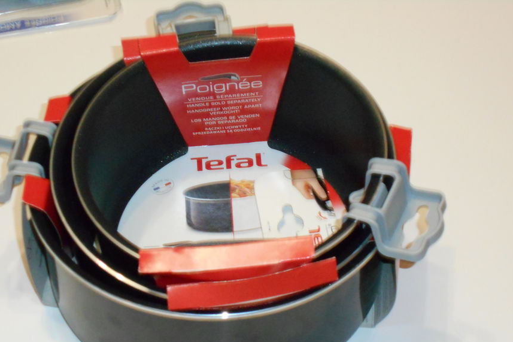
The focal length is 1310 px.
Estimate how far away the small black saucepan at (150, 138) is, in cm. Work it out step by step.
Opposite edges: (64, 224), (355, 79)
Real span ≈ 17.6 cm
Apparent span = √((355 − 64)² + (224 − 79)²) = 325 px
Depth = focal length × real span / apparent span = 1310 × 17.6 / 325 = 70.9 cm
